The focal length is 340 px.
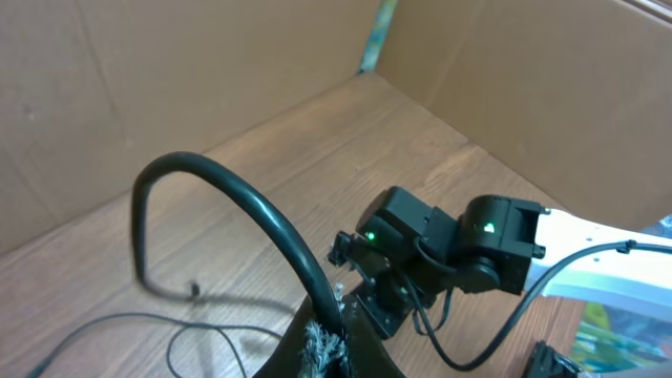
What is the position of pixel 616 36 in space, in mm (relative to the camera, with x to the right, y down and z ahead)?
(535, -294, 646)

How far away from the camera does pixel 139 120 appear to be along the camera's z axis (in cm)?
56.9

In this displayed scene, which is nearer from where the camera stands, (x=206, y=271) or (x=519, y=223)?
(x=519, y=223)

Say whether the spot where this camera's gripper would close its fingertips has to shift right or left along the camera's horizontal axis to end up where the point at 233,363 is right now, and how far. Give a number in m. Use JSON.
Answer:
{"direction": "left", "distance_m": 0.157}

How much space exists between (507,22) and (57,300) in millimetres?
1003

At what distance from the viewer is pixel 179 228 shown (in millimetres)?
629

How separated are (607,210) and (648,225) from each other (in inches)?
3.18

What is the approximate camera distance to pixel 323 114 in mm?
913

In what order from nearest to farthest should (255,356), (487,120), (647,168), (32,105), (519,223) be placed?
(519,223)
(32,105)
(255,356)
(647,168)
(487,120)

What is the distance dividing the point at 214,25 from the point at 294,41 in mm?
209

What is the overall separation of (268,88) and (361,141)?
0.266 m

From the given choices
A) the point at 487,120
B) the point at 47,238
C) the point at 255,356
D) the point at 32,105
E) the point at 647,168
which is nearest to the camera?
the point at 32,105

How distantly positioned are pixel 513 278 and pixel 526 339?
0.450m

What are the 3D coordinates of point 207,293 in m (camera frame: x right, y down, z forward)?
(-0.218, 0.175, 0.571)

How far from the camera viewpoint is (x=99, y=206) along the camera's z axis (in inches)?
24.41

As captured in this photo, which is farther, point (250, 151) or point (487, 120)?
point (487, 120)

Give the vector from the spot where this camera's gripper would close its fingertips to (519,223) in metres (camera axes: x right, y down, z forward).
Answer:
(0.168, -0.003, 0.217)

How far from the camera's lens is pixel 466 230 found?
32.3 cm

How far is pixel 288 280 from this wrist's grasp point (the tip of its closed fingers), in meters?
0.544

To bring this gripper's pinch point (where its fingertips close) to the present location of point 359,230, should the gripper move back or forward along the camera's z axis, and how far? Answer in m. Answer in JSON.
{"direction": "forward", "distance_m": 0.279}

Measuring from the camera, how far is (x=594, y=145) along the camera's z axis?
0.773 m

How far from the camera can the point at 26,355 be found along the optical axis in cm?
46.9

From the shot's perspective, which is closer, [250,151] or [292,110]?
[250,151]

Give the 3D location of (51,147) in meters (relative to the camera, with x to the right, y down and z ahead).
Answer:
(-0.413, -0.061, 0.489)

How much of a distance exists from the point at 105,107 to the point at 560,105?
904 millimetres

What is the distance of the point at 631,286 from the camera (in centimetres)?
26.7

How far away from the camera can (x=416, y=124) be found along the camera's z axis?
3.191 ft
